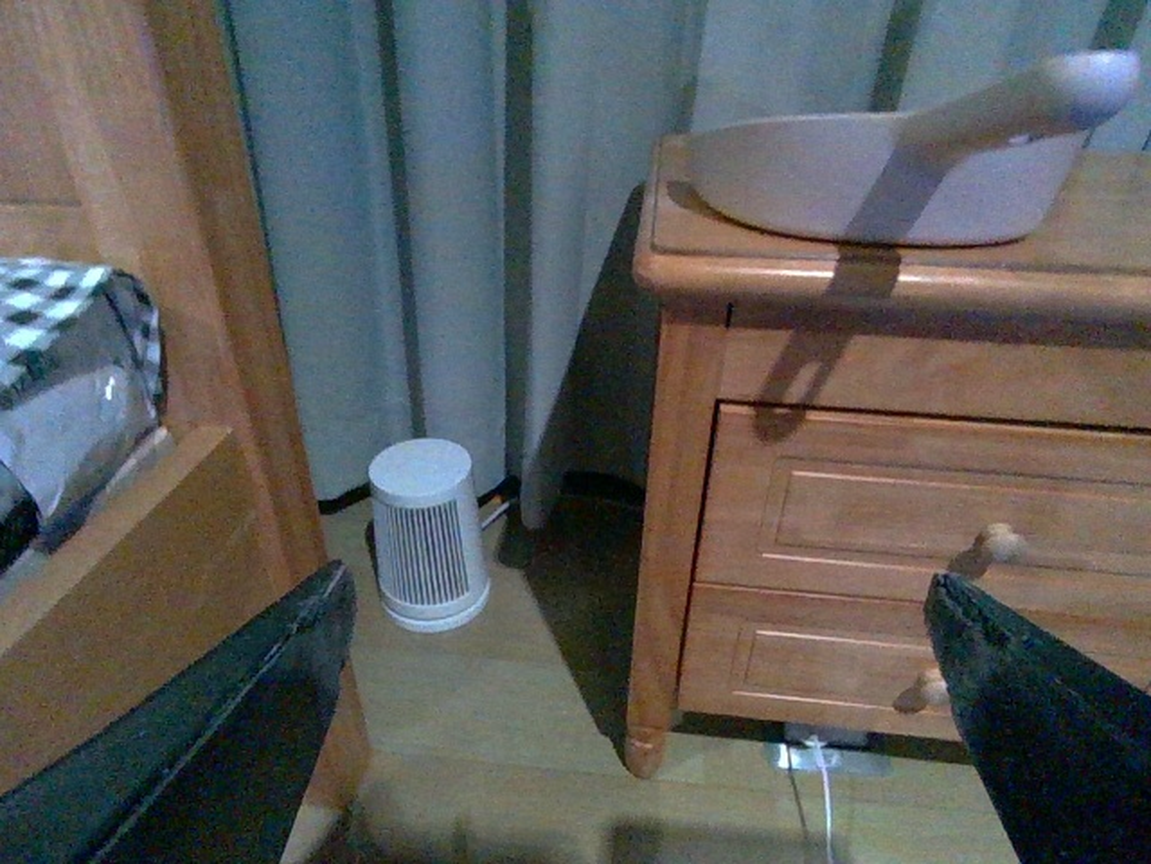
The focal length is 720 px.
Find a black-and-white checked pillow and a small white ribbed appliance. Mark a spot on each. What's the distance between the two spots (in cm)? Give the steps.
Black-and-white checked pillow: pixel (40, 308), depth ≈ 33.4 cm
Small white ribbed appliance: pixel (428, 537), depth ≈ 78.1 cm
Offset across the image ≈ 19.1 cm
Depth offset = 78.1 - 33.4 = 44.7 cm
Straight-line distance = √(offset across the image² + depth offset²) = √(19.1² + 44.7²) = 48.6 cm
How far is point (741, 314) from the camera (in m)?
0.408
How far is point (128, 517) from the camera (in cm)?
35.1
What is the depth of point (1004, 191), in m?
0.379
